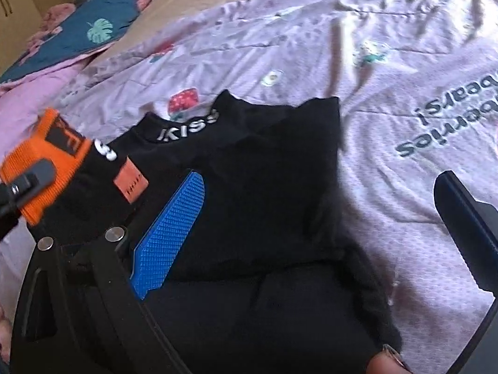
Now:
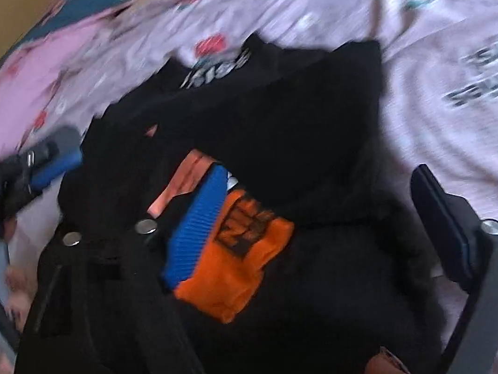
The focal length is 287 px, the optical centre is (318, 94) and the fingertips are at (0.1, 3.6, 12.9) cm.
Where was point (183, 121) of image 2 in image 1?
[161, 174]
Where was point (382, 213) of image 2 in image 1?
[340, 254]
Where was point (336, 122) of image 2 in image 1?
[298, 175]
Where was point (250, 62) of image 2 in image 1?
[220, 120]
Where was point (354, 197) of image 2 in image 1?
[316, 242]
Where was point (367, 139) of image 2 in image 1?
[325, 191]
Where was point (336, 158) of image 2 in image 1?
[299, 207]
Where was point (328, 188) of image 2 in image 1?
[292, 236]
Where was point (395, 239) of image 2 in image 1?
[352, 275]
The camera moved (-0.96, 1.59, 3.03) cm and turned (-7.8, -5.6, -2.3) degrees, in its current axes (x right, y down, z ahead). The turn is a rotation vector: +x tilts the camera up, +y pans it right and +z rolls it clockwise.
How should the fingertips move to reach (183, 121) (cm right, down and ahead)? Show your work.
Match in image 1: (161, 174)
Lens distortion: too large to triangulate
Depth: about 27.7 cm
Right of the camera: about -14.3 cm
Down from the camera: about 2.9 cm
From the fingertips = (right, down, depth) - fingertips = (-14.3, 2.9, 27.7) - (0.1, 3.6, 12.9) = (-14.4, -0.7, 14.8) cm
Between the fingers? no
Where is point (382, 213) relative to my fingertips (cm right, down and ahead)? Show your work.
Match in image 1: (340, 254)
Lens distortion: too large to triangulate
Depth: about 16.0 cm
Right of the camera: about 3.9 cm
Down from the camera: about 7.2 cm
From the fingertips = (right, down, depth) - fingertips = (3.9, 7.2, 16.0) - (0.1, 3.6, 12.9) = (3.8, 3.6, 3.1) cm
Between the fingers? no
